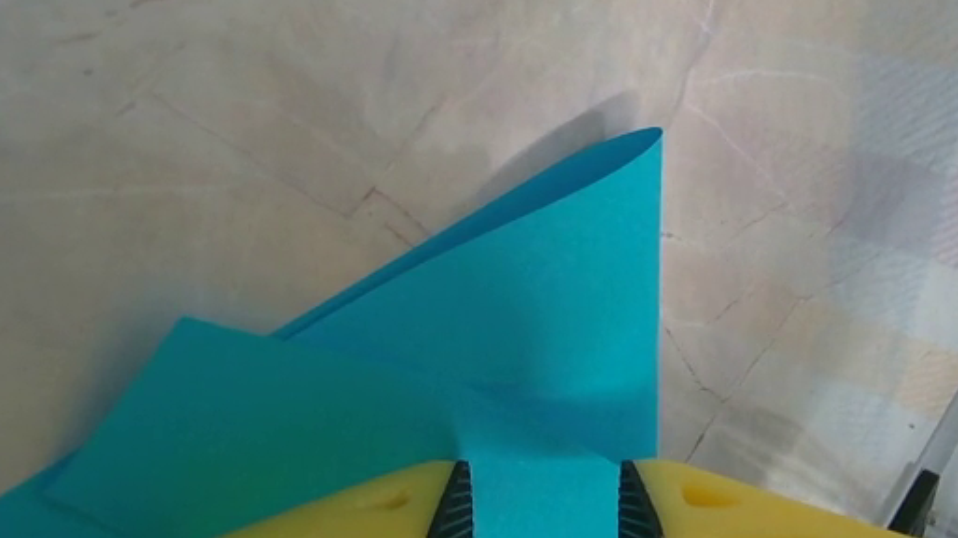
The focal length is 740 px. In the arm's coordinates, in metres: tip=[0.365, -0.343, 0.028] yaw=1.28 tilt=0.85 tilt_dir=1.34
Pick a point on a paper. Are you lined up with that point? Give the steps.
Paper: at (548, 273)
Going straight down, the gripper lands at: (502, 471)
Gap right in the picture ≈ 0.008 m
Gap up in the picture ≈ 0.026 m
Picture right, in the arm's axes = (cos(yaw), sin(yaw)) = (cos(1.28), sin(1.28)) = (0.287, 0.958)
Picture up, in the arm's axes = (-sin(yaw), cos(yaw)) = (-0.958, 0.287)
Move = gap right · picture right + gap up · picture up = 0.008 · (0.287, 0.958) + 0.026 · (-0.958, 0.287) = (-0.023, 0.015) m
Goal = tip + move = (0.365, -0.343) + (-0.023, 0.015) = (0.342, -0.328) m
Length of the move = √((-0.023)² + 0.015²) = 0.027 m
Lined up (within 0.02 m)? 0.027 ≥ 0.02, so no
